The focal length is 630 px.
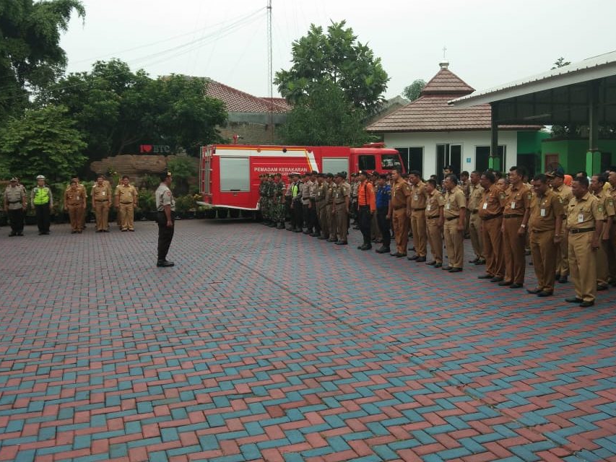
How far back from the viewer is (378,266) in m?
11.5

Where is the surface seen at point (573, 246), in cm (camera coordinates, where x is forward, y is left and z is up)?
(810, -345, -20)

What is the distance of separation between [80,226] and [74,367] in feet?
46.9

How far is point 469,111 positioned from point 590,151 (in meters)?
14.4

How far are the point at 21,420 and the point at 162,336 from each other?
2.27m

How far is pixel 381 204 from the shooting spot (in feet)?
45.8

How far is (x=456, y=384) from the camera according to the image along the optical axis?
5.15m

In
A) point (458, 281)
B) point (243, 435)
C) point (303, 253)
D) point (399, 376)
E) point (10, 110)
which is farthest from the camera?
point (10, 110)

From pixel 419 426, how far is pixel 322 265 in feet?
24.2

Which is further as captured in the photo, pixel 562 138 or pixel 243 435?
pixel 562 138

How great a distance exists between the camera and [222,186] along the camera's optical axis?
2036 cm

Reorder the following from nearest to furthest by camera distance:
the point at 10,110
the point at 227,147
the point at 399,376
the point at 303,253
the point at 399,376 < the point at 303,253 < the point at 227,147 < the point at 10,110

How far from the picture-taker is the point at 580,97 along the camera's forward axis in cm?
1942

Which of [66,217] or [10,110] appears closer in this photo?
[66,217]

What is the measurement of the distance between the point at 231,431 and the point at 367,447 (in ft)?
3.11

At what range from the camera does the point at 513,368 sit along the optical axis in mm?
5516

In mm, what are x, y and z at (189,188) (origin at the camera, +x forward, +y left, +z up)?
(25523, 4813, 1747)

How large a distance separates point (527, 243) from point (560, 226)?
375cm

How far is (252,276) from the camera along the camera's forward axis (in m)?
10.4

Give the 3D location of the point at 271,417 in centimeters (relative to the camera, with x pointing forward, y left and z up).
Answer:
(452, 26, -135)

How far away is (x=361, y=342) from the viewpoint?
21.1 ft

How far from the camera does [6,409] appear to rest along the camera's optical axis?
478 centimetres
